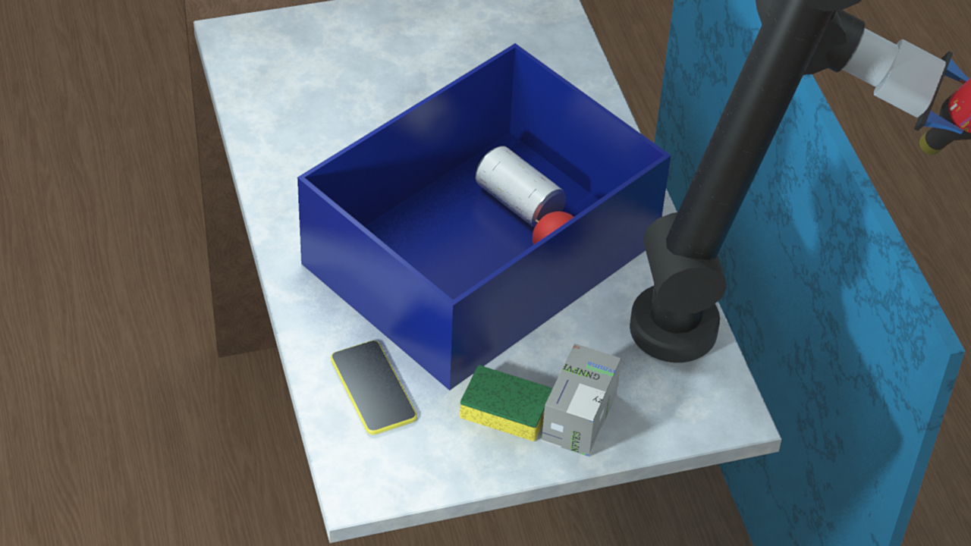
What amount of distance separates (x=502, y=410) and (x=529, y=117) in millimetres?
517

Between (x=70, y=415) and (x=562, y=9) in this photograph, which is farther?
(x=70, y=415)

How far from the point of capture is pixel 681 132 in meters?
3.481

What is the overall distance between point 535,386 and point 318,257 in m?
0.357

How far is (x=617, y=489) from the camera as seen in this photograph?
11.688 feet

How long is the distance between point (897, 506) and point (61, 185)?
6.231ft

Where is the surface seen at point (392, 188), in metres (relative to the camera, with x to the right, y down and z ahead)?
(-0.130, -0.118, 2.845)

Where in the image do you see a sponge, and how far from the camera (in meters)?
[504, 403], 2.608 meters

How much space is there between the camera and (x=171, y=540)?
11.344 ft

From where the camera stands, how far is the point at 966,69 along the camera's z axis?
4332mm

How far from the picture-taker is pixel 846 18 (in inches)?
97.07

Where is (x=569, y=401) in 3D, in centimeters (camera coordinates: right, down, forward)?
(10.5, 16.2, 256.1)

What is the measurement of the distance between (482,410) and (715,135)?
1.517 feet

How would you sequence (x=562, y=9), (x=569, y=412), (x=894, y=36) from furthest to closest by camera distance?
(x=894, y=36)
(x=562, y=9)
(x=569, y=412)

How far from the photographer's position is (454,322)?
256.5cm

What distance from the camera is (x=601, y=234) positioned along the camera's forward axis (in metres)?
2.715

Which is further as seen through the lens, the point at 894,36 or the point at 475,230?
the point at 894,36

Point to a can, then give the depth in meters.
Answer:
(519,185), 2.829 meters

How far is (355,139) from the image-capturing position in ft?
9.741
